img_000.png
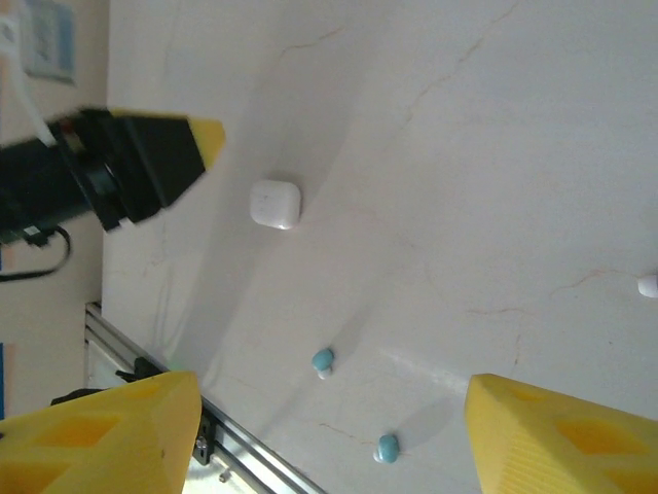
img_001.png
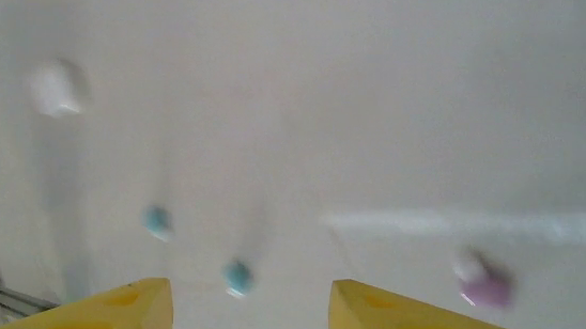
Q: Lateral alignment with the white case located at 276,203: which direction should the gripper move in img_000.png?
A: left
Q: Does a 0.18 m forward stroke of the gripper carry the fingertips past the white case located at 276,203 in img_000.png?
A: no
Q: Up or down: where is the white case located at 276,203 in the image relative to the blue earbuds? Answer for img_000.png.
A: up
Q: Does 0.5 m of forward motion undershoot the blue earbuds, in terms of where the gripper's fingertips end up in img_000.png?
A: no
